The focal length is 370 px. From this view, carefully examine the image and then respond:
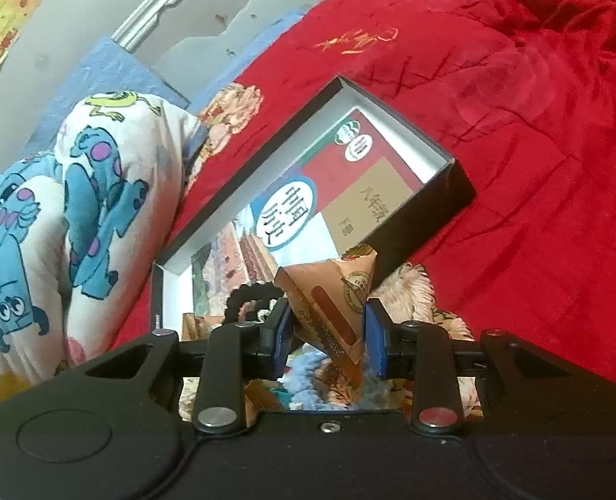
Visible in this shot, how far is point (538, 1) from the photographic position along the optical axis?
227 mm

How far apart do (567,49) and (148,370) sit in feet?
1.071

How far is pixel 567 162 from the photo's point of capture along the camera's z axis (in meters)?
0.181

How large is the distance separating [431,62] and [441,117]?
7.1 centimetres

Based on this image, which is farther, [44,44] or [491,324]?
[44,44]

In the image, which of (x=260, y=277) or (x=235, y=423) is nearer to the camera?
(x=235, y=423)

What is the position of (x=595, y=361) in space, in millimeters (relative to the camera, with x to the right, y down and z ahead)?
(122, 52, 123)

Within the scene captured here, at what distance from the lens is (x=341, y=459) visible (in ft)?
0.163

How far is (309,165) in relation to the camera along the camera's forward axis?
1.235 feet

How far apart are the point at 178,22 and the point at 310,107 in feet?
3.280

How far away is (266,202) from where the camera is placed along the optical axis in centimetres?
39.9

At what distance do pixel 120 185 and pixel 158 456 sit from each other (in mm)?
543

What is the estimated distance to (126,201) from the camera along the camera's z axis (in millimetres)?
513

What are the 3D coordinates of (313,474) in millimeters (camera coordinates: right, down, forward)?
(0, 32, 47)

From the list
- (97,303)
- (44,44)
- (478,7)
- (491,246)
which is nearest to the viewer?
(491,246)

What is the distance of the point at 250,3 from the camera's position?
3.586ft

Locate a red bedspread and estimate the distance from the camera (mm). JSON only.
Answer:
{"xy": [559, 151], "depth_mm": 188}

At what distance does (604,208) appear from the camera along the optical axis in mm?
151
